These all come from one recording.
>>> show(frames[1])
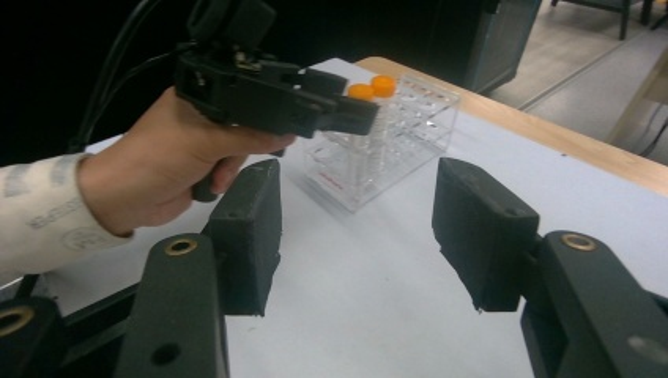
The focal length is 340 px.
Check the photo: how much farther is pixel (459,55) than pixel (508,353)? Roughly 48.4 inches.
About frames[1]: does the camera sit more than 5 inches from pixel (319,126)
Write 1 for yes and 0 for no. 1
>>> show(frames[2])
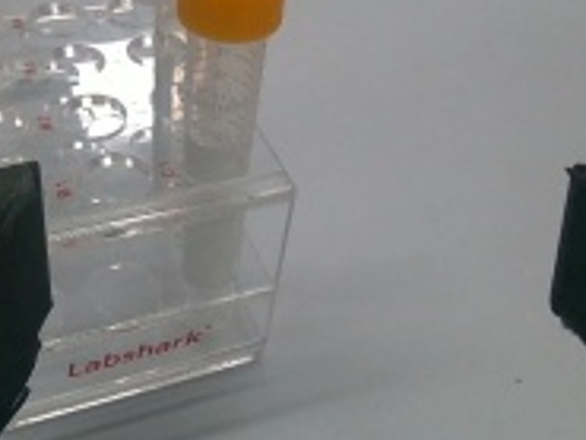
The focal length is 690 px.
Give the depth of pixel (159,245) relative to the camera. Roughly 6.2 inches.
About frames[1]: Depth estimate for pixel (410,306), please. Roughly 10.4 inches.
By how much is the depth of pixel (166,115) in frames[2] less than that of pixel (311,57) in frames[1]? 45.9 inches.
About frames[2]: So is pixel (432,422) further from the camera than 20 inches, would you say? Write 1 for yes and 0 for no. 0
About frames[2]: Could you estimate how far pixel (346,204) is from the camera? Roughly 10.3 inches.
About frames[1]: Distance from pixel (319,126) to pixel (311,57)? Roughly 48.0 inches.
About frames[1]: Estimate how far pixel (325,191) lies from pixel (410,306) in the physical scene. Roughly 5.8 inches.
